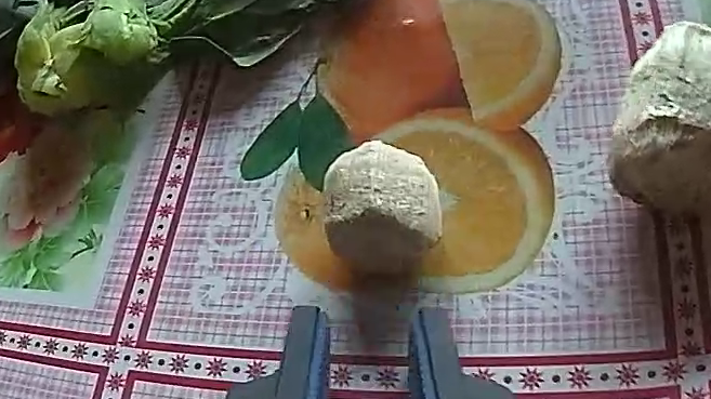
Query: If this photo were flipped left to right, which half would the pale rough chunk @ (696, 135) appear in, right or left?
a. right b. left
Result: b
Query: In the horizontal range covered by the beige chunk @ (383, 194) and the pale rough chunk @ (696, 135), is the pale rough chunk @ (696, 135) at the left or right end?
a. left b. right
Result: b
